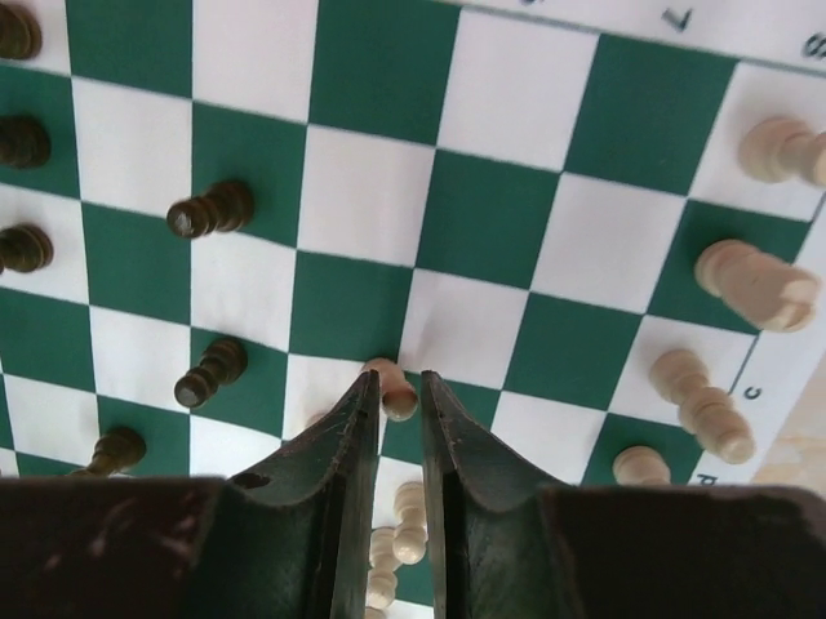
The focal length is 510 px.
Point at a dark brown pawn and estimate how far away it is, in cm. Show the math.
Pixel: (222, 364)
Opposite edges: (180, 404), (240, 344)
Size in pixels = sqrt((240 - 180)**2 + (404 - 344)**2) = 85 px
Physical size ~ 2.8 cm
Distance = focal length * physical size / size in pixels = 510 * 2.8 / 85 = 16.8 cm
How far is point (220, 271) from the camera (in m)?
0.166
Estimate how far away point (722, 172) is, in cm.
14.1
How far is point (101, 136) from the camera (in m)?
0.154
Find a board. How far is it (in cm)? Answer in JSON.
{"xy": [494, 183], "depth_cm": 14.8}
